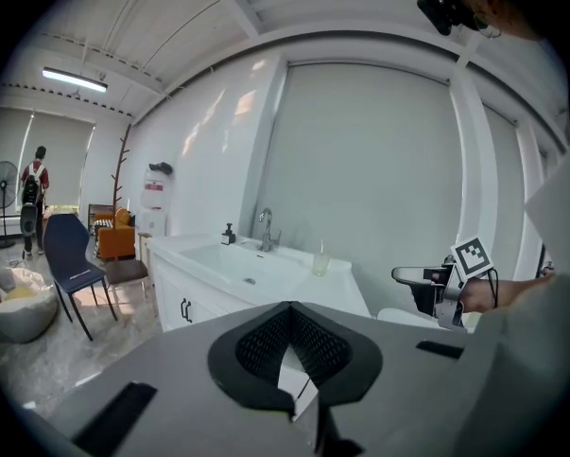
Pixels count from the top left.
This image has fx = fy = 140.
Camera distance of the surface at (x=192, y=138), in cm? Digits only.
123.3
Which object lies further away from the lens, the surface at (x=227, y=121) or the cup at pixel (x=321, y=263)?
surface at (x=227, y=121)
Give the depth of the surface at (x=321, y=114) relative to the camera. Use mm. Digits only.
942
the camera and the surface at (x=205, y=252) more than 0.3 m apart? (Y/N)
Y.
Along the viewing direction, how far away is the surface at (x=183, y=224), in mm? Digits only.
1248
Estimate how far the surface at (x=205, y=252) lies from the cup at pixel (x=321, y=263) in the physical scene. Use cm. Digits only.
64.7
